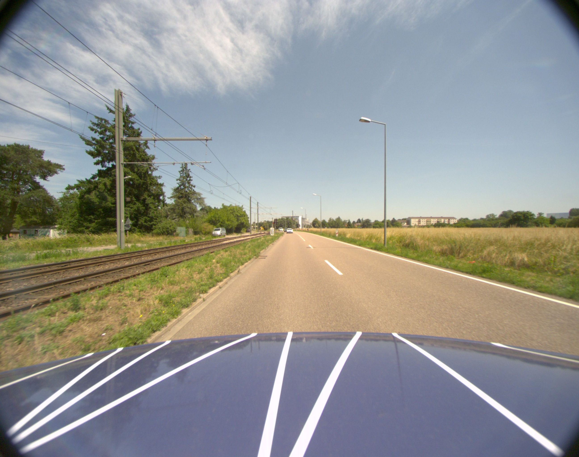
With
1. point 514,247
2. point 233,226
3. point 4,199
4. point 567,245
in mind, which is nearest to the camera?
point 567,245

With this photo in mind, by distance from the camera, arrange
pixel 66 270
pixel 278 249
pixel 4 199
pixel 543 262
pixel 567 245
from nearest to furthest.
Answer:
pixel 543 262
pixel 567 245
pixel 66 270
pixel 278 249
pixel 4 199

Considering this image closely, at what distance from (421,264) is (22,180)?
49458 mm

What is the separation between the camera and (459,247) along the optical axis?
9096 mm

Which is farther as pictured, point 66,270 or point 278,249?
point 278,249

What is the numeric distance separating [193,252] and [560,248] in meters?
17.6

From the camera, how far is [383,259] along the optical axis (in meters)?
10.4

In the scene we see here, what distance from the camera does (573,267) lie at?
18.6 feet

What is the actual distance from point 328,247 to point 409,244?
5.87 m

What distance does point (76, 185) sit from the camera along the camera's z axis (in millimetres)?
27519

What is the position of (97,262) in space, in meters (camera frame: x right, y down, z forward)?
(-9.81, 1.60, 10.36)

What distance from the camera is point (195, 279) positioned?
6.17 metres

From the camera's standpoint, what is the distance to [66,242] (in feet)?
56.7

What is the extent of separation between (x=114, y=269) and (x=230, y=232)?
53557mm

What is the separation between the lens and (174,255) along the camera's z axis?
42.7 ft

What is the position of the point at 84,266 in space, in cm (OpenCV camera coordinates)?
(-939, 165, 924)

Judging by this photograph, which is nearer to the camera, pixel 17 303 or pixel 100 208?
pixel 17 303

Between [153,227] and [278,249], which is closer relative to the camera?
[278,249]

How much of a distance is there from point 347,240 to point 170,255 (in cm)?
1616

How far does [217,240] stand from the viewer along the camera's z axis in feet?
88.5

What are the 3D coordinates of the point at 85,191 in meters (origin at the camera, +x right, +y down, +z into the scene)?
(-30.33, -5.84, 30.09)

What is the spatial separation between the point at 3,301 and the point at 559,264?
45.8ft

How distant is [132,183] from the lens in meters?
36.9
